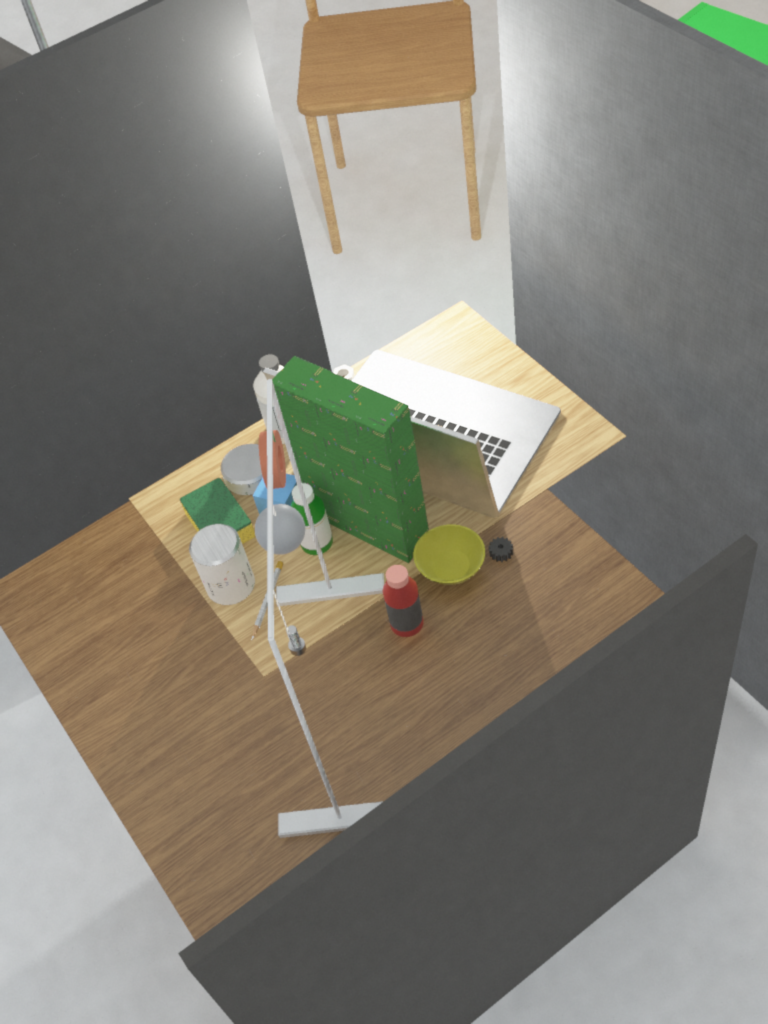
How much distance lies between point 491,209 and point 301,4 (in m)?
1.340

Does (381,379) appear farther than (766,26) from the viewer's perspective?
No

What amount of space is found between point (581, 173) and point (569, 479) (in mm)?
772

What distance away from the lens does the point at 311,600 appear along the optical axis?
173.5cm

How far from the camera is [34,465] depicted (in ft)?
6.863

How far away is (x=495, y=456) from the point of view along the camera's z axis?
1.850 metres

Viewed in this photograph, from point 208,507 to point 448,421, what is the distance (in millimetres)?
408

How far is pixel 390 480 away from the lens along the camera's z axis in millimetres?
1609

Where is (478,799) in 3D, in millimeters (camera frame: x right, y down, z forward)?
(111, 337, 1384)

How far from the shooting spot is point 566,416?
1.897 m

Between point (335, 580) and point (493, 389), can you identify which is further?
point (493, 389)

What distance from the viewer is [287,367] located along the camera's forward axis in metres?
1.625

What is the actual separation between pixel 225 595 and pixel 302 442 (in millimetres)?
254

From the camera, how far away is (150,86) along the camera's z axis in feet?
5.824

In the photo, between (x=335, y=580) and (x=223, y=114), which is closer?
(x=335, y=580)

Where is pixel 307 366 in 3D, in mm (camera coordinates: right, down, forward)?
(-105, -199, 1621)

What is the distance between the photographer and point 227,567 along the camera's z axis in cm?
168.3

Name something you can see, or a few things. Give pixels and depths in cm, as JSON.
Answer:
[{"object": "bowl", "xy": [449, 554], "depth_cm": 175.6}]
